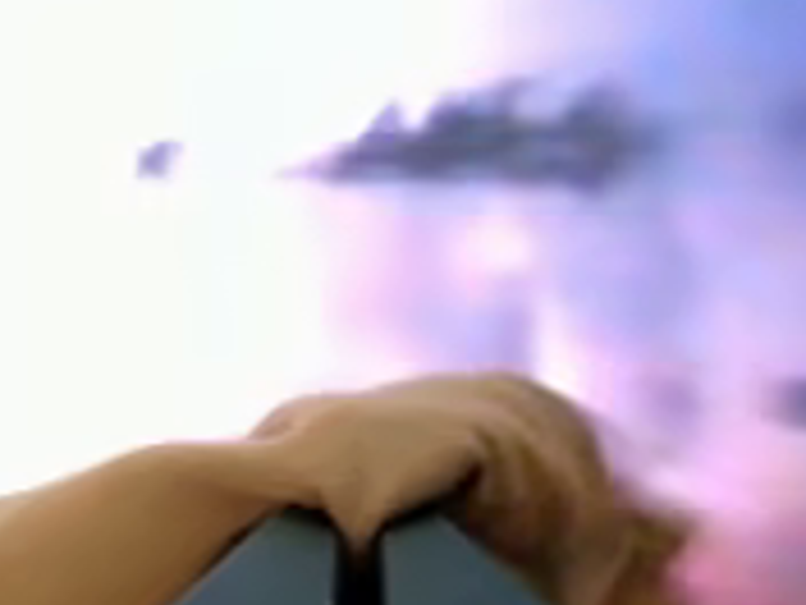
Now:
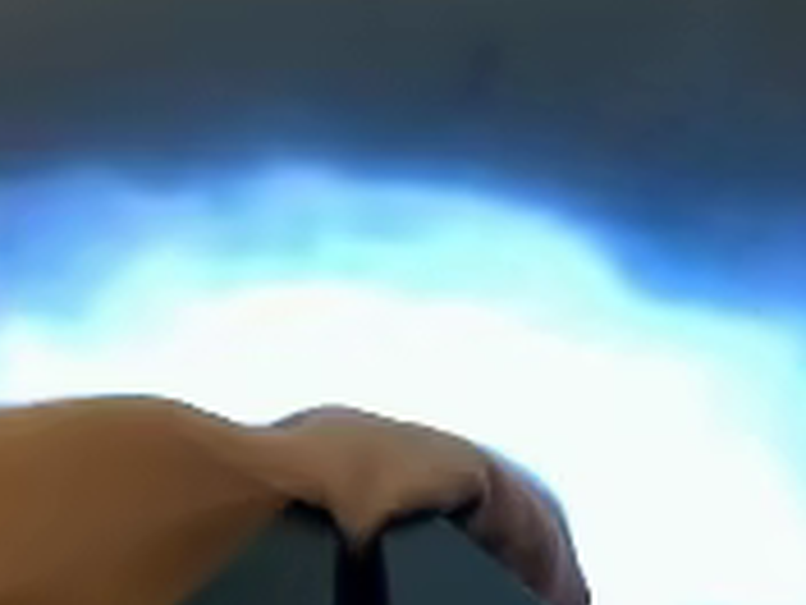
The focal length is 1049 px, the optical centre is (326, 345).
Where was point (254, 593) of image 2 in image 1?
on the gripper
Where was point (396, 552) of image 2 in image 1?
on the gripper
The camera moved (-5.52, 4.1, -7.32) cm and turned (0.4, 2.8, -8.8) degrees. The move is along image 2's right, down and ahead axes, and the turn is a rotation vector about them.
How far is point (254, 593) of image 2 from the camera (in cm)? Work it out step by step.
In image 1: it moves with the camera, so can't triangulate
Depth by eye ≈ 11.9 cm
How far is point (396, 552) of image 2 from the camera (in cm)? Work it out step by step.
In image 1: it moves with the camera, so can't triangulate
Depth by eye ≈ 13.4 cm
